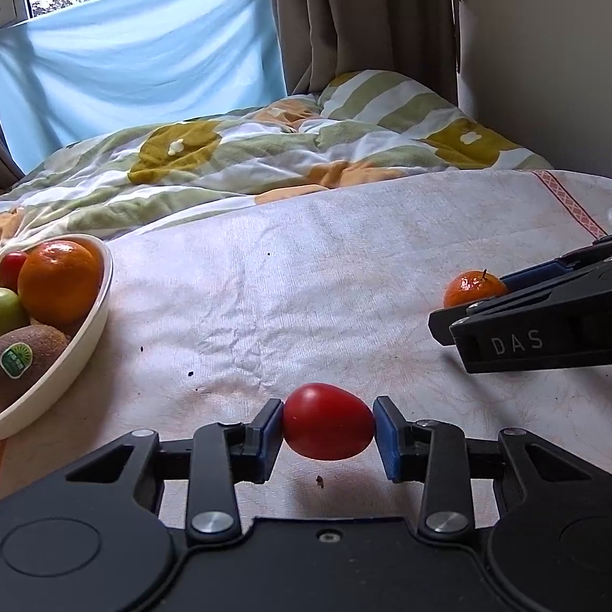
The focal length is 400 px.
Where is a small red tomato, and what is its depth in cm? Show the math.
Pixel: (328, 423)
Opposite edges: (328, 384), (328, 460)
Span in pixels = 460 - 384 = 76 px
True span ≈ 2.7 cm
Distance from the camera = focal length × true span / span in pixels = 400 × 2.7 / 76 = 14.2 cm
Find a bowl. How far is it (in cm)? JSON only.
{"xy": [43, 394], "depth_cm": 17.3}
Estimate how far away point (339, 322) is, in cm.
22.9
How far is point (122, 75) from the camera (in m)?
1.12
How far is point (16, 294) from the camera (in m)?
0.22
